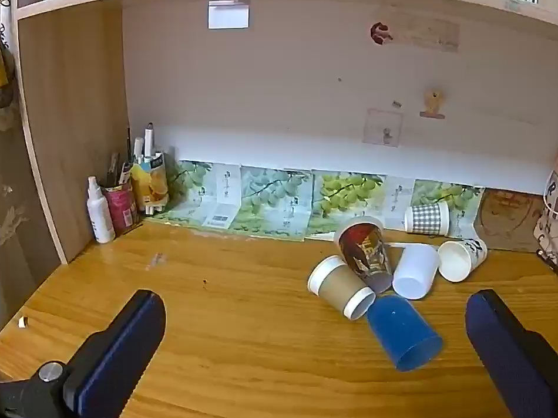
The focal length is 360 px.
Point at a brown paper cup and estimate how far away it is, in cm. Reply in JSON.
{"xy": [340, 286], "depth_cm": 50.1}
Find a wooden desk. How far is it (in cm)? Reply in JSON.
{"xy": [223, 360], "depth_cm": 42.6}
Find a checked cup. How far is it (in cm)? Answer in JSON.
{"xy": [427, 216], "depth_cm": 69.0}
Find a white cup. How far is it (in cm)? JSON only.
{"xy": [417, 271], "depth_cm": 54.0}
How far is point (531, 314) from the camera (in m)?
0.503
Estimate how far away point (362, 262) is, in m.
0.548
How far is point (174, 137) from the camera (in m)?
0.741
